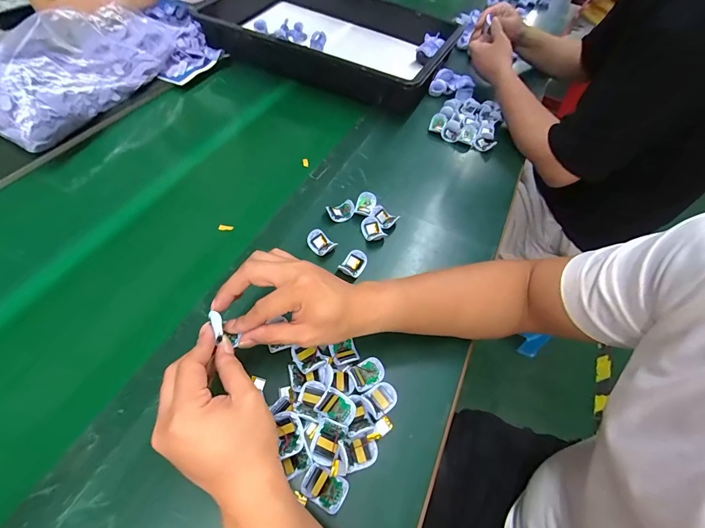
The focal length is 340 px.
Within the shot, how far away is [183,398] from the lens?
0.252 metres

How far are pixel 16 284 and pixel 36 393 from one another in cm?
16.2

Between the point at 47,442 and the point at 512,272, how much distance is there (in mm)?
644

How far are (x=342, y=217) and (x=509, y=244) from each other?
0.530 metres

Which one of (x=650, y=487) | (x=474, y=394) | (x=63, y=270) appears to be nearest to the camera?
(x=650, y=487)

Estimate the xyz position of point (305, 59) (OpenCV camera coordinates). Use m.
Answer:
(-0.102, -0.441, 0.734)

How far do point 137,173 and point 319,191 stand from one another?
1.370m

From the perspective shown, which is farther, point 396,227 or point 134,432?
point 396,227

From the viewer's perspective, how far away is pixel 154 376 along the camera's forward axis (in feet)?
1.229

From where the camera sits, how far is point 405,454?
37.0 centimetres

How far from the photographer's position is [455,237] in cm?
54.3

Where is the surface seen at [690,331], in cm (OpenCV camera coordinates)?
(23.8, 4.7, 23.9)

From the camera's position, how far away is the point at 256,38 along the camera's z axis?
747mm

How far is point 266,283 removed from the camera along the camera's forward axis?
0.327 metres

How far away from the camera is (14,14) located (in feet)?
5.967

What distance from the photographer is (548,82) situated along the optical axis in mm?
935

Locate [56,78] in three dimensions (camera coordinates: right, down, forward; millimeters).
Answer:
(-502, -315, 576)

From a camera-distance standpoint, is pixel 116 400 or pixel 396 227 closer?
pixel 116 400

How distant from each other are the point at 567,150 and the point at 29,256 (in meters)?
0.912

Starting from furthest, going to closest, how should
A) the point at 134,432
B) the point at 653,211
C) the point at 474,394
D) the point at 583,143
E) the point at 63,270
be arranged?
the point at 474,394, the point at 653,211, the point at 583,143, the point at 63,270, the point at 134,432

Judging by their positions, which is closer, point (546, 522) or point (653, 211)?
point (546, 522)

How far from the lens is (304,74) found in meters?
0.782

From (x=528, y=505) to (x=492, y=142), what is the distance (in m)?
0.596
